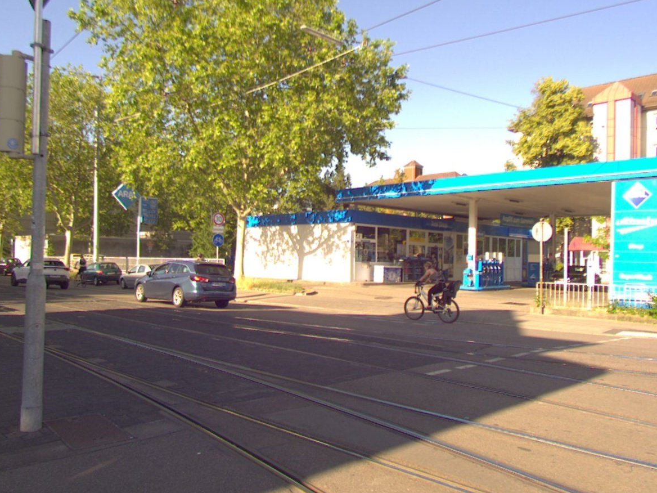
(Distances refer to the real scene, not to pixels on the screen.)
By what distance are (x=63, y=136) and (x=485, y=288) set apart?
28.1 meters

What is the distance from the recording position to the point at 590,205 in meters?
31.0

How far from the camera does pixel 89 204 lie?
150ft

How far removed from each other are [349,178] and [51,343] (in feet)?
201

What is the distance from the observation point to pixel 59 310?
15.6m

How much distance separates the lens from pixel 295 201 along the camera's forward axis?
67.1 metres

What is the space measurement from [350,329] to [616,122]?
52837 mm

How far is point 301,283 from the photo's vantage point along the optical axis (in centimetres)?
3172

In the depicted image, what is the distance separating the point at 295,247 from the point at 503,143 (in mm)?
36297

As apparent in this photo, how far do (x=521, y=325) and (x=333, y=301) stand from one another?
8.77 meters

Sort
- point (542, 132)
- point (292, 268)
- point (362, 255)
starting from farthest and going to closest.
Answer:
point (542, 132)
point (292, 268)
point (362, 255)

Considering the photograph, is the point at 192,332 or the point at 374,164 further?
the point at 374,164

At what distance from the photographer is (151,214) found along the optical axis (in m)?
40.4

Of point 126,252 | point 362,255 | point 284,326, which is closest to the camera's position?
point 284,326

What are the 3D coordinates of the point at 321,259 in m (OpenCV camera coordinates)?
(-0.41, 0.71, 31.66)

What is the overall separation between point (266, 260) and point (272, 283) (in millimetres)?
7273

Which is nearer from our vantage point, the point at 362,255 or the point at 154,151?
the point at 154,151

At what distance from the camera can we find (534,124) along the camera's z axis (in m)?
58.9

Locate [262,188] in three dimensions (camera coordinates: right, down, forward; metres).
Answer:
(-3.09, -2.65, 26.25)

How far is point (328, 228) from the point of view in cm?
3137

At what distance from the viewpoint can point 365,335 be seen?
11543 mm

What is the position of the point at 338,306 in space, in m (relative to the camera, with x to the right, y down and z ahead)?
(0.34, 2.15, 20.76)

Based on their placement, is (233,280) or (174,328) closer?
(174,328)
